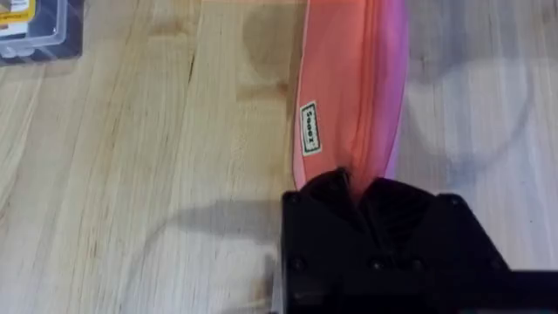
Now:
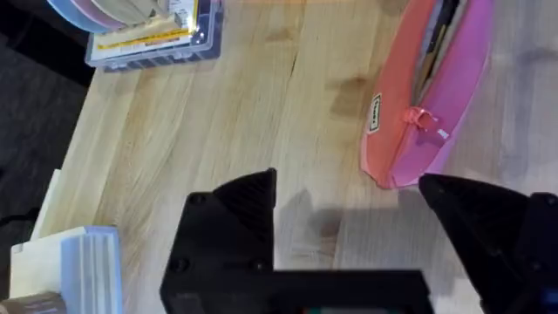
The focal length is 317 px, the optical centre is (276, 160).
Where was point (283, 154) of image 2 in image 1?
[188, 190]
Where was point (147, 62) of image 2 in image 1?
out of view
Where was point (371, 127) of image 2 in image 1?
[308, 147]
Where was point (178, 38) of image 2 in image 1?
[6, 26]
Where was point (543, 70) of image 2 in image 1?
[475, 73]
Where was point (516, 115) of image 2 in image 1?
[457, 124]
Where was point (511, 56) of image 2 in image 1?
[443, 57]
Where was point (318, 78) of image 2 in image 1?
[227, 83]
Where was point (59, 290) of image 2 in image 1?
out of view
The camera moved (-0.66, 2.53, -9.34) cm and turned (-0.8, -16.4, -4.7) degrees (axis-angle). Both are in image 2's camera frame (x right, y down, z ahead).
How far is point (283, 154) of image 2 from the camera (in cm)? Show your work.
Match in image 1: (188, 190)
Lens distortion: small
Corrected for the turn = (188, 190) rotated by (0.8, 16.4, 4.7) degrees = (279, 181)
Disparity in y = 181 − 154 = 27 px
Pixels from centre = 181 − 160 = 21 px
Depth = (focal length × move down − pixels from centre × move ahead) ÷ disparity = (317 × 2.53 − 21 × (-9.34)) ÷ 27 = (802.01 − (-196.14)) ÷ 27 = 998.15 ÷ 27 = 37.0 cm
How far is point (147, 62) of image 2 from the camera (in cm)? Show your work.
Match in image 1: out of view, so can't triangulate
Depth ≈ 45.1 cm
